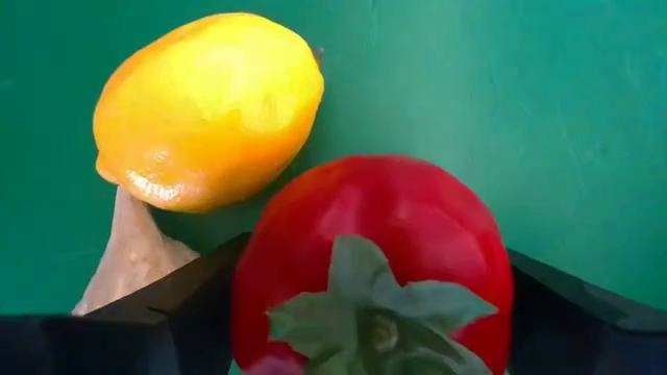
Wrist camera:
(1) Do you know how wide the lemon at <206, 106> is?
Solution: about 1.9 inches
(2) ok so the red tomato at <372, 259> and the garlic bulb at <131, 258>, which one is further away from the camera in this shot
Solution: the garlic bulb
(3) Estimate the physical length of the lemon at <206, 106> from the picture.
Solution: about 2.8 inches
